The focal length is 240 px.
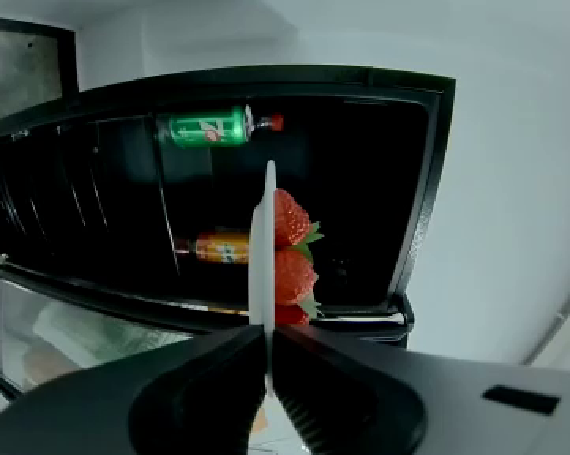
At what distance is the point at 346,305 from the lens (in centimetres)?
39.7

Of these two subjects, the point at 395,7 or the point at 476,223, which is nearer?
the point at 395,7

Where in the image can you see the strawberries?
[292,256]

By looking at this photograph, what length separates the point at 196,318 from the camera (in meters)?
0.38

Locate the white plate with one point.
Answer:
(262,239)

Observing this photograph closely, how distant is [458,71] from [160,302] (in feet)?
3.19

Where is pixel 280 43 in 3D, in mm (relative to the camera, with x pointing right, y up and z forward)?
(-4, 495, 534)

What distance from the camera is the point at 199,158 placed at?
472 millimetres

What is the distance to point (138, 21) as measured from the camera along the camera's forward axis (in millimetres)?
477

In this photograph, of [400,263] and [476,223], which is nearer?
[400,263]

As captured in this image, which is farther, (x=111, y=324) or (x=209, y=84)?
(x=111, y=324)

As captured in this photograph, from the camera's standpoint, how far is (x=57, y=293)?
38.0cm

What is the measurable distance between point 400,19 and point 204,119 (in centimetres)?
62.6

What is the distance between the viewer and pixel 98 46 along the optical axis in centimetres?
50.8

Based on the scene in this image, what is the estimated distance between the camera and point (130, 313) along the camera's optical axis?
374 mm

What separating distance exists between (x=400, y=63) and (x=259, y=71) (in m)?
0.56

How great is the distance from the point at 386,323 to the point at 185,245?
37.9 cm

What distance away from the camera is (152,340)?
0.47 m

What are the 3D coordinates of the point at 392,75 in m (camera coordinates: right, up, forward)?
(0.120, 0.162, 0.218)
